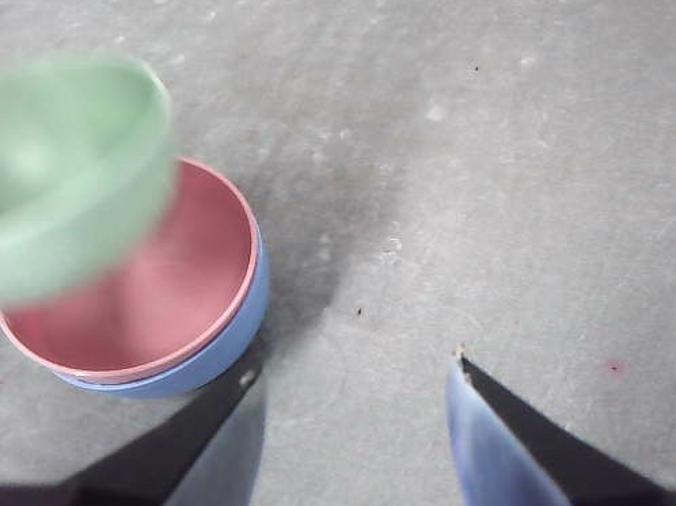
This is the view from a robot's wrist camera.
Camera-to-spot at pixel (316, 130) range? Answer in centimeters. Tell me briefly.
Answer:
Estimated at 50.7 centimetres.
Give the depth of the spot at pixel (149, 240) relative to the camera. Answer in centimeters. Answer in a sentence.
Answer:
The depth is 44.0 centimetres.
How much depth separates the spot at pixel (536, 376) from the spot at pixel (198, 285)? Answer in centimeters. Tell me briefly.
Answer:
Around 8.3 centimetres, I think.
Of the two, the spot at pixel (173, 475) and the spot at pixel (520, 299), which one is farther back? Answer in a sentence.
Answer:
The spot at pixel (520, 299) is the farther one.
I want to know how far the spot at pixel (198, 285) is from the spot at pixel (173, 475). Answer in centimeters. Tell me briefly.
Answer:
roughly 36.2 centimetres
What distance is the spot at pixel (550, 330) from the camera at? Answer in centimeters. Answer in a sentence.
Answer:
Its depth is about 36.6 centimetres.
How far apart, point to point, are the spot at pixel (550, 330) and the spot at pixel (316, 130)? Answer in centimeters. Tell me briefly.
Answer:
Around 25.1 centimetres, point to point.
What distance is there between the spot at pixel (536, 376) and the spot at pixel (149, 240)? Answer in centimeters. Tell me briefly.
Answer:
Straight line: 27.6 centimetres.
